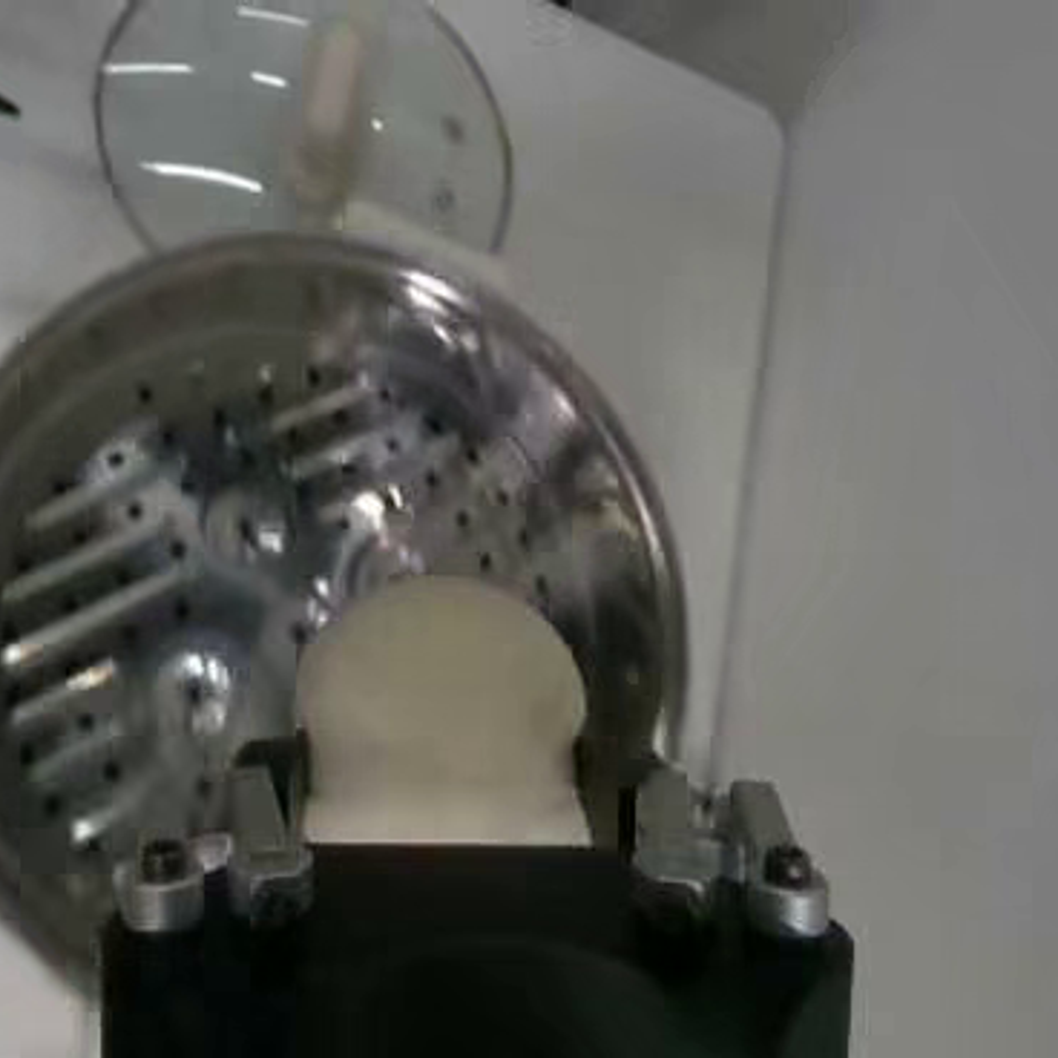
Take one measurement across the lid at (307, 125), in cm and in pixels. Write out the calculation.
Actual size ≈ 27.6 cm
Endpoints: (99, 125), (501, 125)
Apparent size = 501 - 99 = 402 px
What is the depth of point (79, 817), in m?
0.361
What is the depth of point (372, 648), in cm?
23.4
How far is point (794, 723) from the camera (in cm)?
56.3
